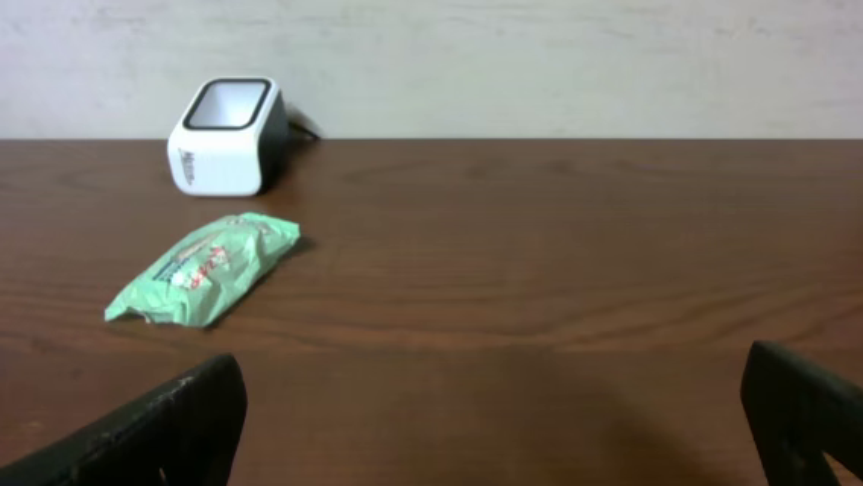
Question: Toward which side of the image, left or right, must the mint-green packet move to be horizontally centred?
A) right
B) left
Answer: A

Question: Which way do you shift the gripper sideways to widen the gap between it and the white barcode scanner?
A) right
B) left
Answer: A

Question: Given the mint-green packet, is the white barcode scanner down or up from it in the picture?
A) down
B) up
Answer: B

